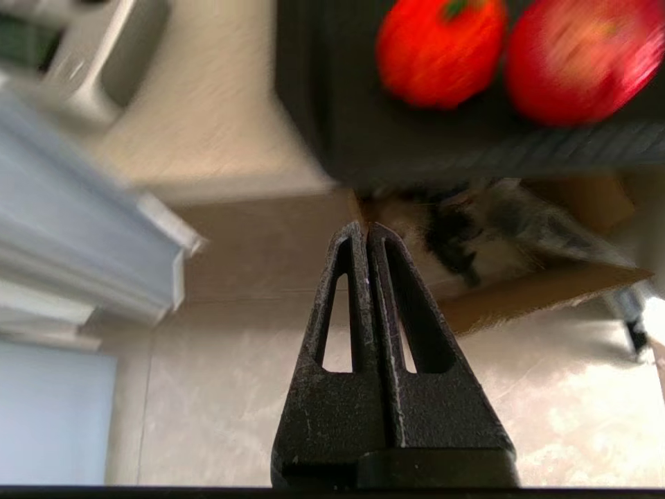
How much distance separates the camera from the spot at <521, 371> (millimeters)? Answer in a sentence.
Seen from the camera, the spot at <521, 371> lies at a depth of 1028 mm.
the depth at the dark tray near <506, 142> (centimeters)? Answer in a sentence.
The distance between the lens and the dark tray near <506, 142> is 29.5 cm.
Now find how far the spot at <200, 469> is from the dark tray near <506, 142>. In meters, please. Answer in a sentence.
As the crow flies, the dark tray near <506, 142> to the spot at <200, 469> is 1.096 m.
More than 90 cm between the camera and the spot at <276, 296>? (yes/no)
Yes.
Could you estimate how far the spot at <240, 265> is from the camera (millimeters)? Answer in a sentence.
The depth of the spot at <240, 265> is 1262 mm.
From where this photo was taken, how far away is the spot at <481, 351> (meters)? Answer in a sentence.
From where the picture was taken, the spot at <481, 351> is about 1.052 m away.
